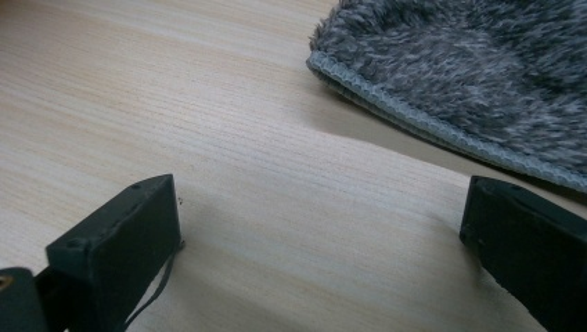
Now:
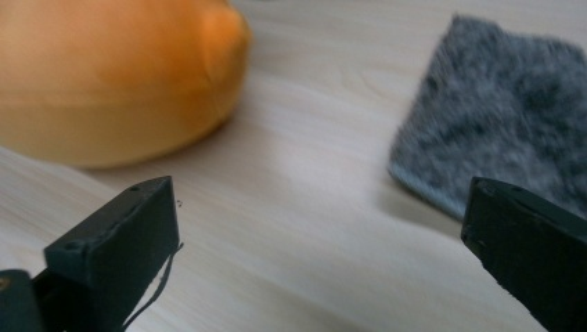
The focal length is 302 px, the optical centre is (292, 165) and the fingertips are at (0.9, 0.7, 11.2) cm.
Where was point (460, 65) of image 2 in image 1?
out of view
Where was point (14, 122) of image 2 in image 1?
out of view
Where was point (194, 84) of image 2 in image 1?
out of view
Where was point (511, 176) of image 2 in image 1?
[465, 66]
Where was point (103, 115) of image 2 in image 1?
out of view
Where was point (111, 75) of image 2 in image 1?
out of view
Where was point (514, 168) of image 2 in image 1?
[467, 58]
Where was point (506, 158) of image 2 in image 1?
[456, 47]
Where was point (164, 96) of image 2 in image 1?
out of view
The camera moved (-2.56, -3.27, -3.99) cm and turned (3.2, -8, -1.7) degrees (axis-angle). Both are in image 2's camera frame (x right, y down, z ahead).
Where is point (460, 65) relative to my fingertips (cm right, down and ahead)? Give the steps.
In image 1: out of view, so can't triangulate
Estimated depth ~ 17.2 cm
Right of the camera = (x - centre x) * depth / focal length = (460 - 292) * 17.2 / 302 = 9.6 cm
Down from the camera = (y - centre y) * depth / focal length = (65 - 165) * 17.2 / 302 = -5.7 cm
From the fingertips = (right, down, depth) - fingertips = (9.6, -5.7, 17.2) - (0.9, 0.7, 11.2) = (8.7, -6.4, 6.0) cm
Is that point where the fingertips would close? no
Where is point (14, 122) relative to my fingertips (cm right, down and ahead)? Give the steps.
In image 1: out of view, so can't triangulate
Estimated depth ~ 12.9 cm
Right of the camera = (x - centre x) * depth / focal length = (14 - 292) * 12.9 / 302 = -11.9 cm
Down from the camera = (y - centre y) * depth / focal length = (122 - 165) * 12.9 / 302 = -1.8 cm
From the fingertips = (right, down, depth) - fingertips = (-11.9, -1.8, 12.9) - (0.9, 0.7, 11.2) = (-12.8, -2.5, 1.7) cm
Is that point where the fingertips would close? no
